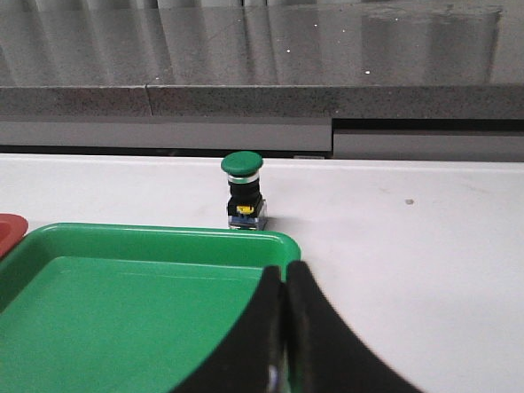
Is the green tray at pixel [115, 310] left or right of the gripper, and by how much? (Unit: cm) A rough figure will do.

left by 13cm

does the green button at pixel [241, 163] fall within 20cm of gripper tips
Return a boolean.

false

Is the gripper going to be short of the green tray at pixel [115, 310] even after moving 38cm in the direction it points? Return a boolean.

false

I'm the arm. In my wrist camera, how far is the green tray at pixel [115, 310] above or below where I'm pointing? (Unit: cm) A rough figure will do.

down by 15cm

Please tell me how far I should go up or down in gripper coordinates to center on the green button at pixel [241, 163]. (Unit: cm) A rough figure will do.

down by 5cm

